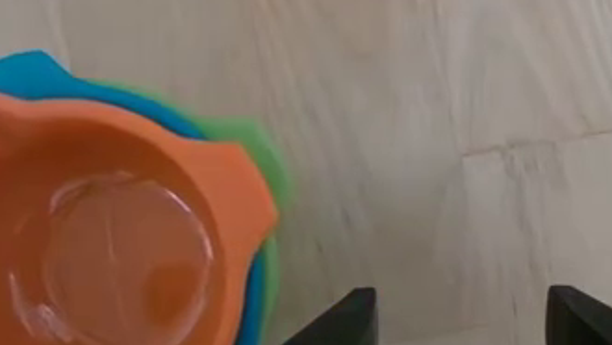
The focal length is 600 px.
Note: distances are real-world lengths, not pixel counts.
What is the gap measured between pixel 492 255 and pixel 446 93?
0.043 metres

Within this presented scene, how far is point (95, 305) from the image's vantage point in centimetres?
14.0

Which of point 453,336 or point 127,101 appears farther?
point 453,336

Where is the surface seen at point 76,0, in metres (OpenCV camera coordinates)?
(-0.056, -0.042, 0.164)

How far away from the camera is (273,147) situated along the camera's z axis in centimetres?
15.5

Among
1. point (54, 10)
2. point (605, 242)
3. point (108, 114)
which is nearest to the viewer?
point (108, 114)

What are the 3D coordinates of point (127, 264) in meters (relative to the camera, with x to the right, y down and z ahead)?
(-0.039, 0.021, 0.142)

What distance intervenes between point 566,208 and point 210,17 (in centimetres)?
10.3

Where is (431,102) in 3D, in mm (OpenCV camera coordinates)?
(32, -18, 152)

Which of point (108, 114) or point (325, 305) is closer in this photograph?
point (108, 114)

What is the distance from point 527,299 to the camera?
0.472 feet

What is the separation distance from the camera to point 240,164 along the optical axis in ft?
0.353

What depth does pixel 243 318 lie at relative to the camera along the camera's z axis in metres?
0.107

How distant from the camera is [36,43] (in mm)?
163

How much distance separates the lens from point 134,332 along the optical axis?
139 mm

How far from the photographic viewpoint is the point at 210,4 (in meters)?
0.160

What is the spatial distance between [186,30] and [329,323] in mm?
98

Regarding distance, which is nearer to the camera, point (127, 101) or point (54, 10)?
point (127, 101)

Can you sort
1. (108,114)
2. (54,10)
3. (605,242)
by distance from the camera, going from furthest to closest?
(54,10) > (605,242) > (108,114)

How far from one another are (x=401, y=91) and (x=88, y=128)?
0.075 metres

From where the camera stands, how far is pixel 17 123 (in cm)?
11.1

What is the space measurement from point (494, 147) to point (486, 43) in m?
0.027

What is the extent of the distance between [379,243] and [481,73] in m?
0.051
